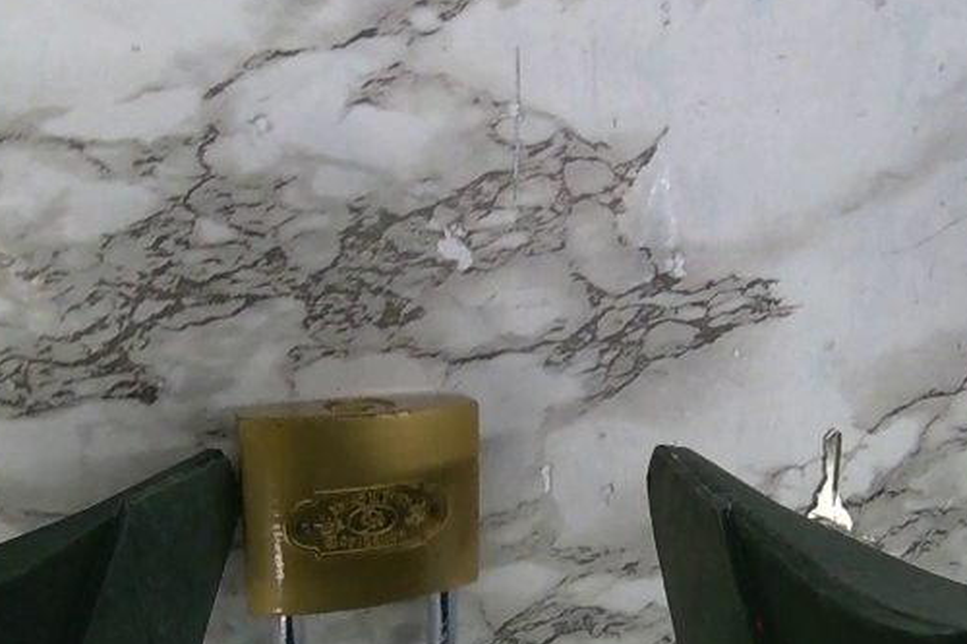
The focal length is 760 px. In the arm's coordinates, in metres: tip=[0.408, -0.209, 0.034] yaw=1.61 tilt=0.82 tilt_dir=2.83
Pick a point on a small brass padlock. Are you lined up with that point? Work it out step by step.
Small brass padlock: at (360, 486)
Where the gripper would land, going straight down: (440, 464)
Gap right in the image ≈ -0.016 m
Gap up in the image ≈ -0.002 m
Image right, in the arm's axes = (cos(yaw), sin(yaw)) = (cos(1.61), sin(1.61)) = (-0.039, 0.999)
Image up, in the arm's axes = (-sin(yaw), cos(yaw)) = (-0.999, -0.039)
Move = gap right × image right + gap up × image up = -0.016 × (-0.039, 0.999) + (-0.002) × (-0.999, -0.039) = (0.003, -0.016) m
Goal = tip + move = (0.408, -0.209) + (0.003, -0.016) = (0.411, -0.225) m
Length of the move = √(0.003² + (-0.016)²) = 0.016 m
Lined up (within 0.02 m)? 0.016 < 0.02, so yes
